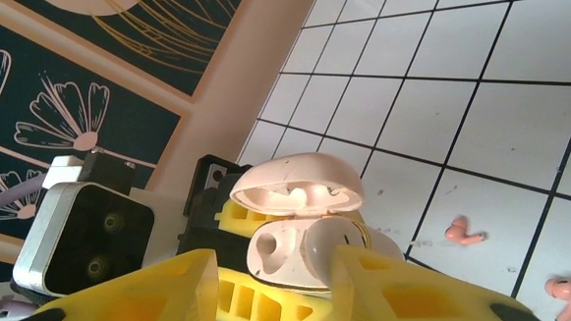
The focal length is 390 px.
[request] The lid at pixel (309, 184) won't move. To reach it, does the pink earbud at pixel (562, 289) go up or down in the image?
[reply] Up.
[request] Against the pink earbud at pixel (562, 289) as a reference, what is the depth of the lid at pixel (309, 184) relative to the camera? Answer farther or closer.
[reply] Closer.
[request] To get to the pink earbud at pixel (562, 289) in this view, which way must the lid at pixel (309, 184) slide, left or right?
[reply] Right.
